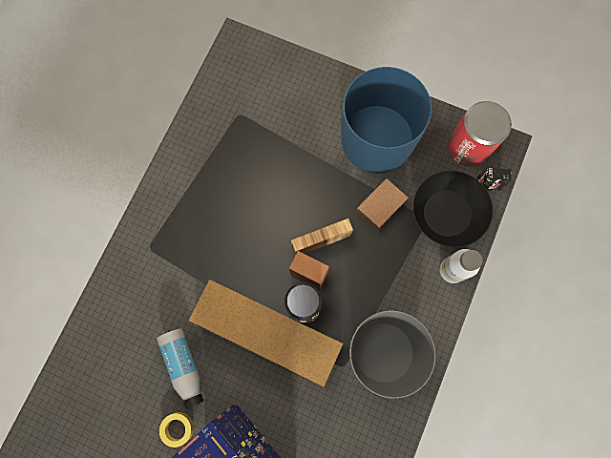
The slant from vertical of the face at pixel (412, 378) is 10 degrees.
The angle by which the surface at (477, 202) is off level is 50 degrees.
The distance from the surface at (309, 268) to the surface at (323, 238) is 71mm.
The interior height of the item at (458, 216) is 33mm.
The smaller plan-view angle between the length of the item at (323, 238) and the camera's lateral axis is 21 degrees.
